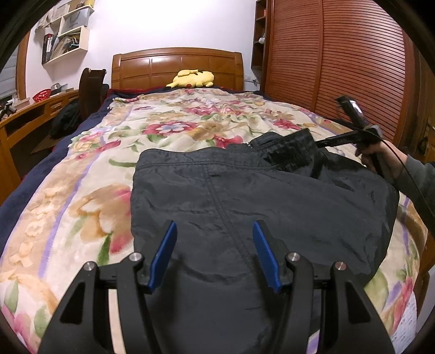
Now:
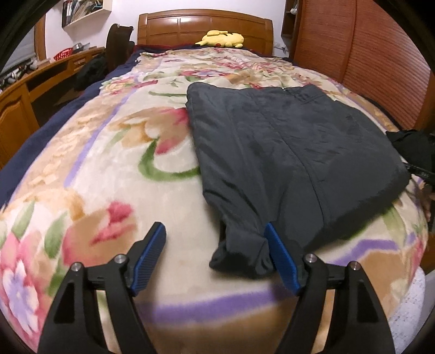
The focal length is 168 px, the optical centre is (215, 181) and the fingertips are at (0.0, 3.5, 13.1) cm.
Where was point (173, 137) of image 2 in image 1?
[125, 232]
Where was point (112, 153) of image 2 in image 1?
[73, 247]
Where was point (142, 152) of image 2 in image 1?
[98, 250]
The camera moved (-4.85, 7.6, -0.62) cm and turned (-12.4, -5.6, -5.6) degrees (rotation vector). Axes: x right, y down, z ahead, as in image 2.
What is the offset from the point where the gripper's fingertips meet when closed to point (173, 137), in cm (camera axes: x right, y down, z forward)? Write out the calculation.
In image 1: (125, 232)
Lens distortion: too large to triangulate
Depth by eye ≈ 22.7 cm
Right of the camera ≈ -6.1 cm
Down from the camera ≈ -6.1 cm
From the fingertips = (right, down, depth) - fingertips = (-6.1, -6.1, 22.7) - (0.0, 3.5, 13.1) = (-6.1, -9.6, 9.6) cm
Is that point where the fingertips would close? no
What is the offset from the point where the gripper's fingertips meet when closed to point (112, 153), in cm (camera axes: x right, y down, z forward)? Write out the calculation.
In image 1: (73, 247)
Lens distortion: too large to triangulate
Depth by eye ≈ 19.8 cm
Right of the camera ≈ -14.4 cm
Down from the camera ≈ -3.8 cm
From the fingertips = (right, down, depth) - fingertips = (-14.4, -3.8, 19.8) - (0.0, 3.5, 13.1) = (-14.4, -7.3, 6.7) cm
Is that point where the fingertips would close? no
